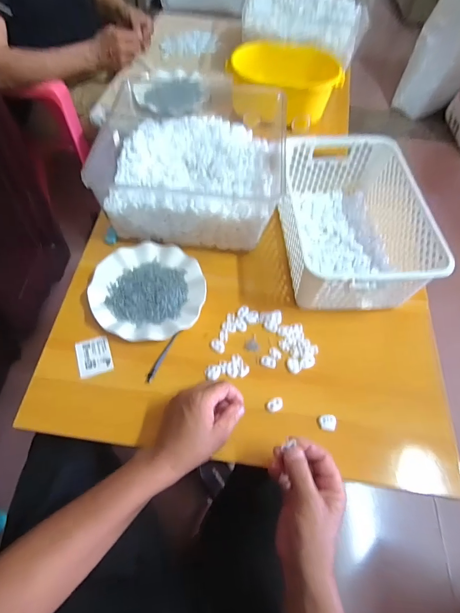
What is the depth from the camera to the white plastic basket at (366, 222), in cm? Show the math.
Edges: (284, 242), (447, 243)
True size across the line of sight ~ 27.8 cm
Size in the image = sqrt((447 - 284)**2 + (243 - 242)**2) = 163 px
Focal length ~ 350 px
Distance = focal length * true size / size in the image = 350 * 27.8 / 163 = 59.7 cm
